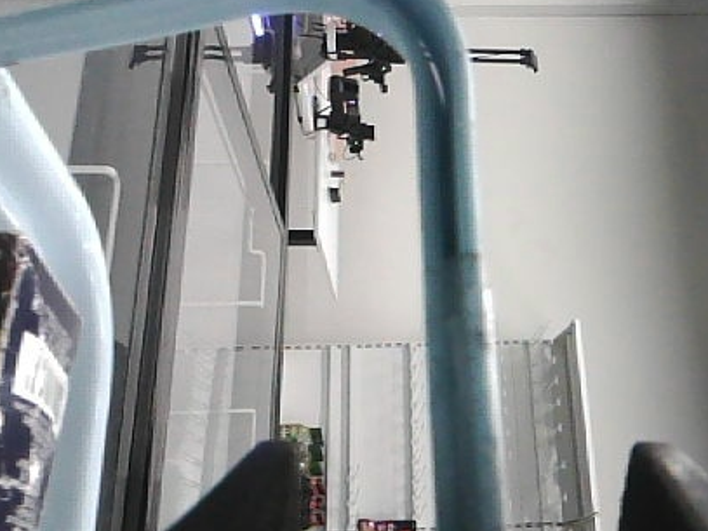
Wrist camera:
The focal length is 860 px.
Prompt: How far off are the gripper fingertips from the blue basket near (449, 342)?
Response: 2.4 centimetres.

